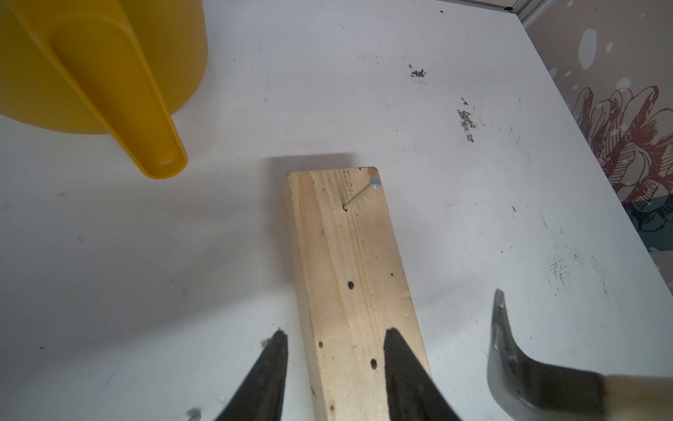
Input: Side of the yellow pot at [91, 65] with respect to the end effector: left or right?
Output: It's left for the yellow pot at [91, 65].
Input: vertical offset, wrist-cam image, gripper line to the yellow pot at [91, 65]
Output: Jog 9.2 centimeters up.
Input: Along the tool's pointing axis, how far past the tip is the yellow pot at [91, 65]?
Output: Estimated 4.2 centimeters.
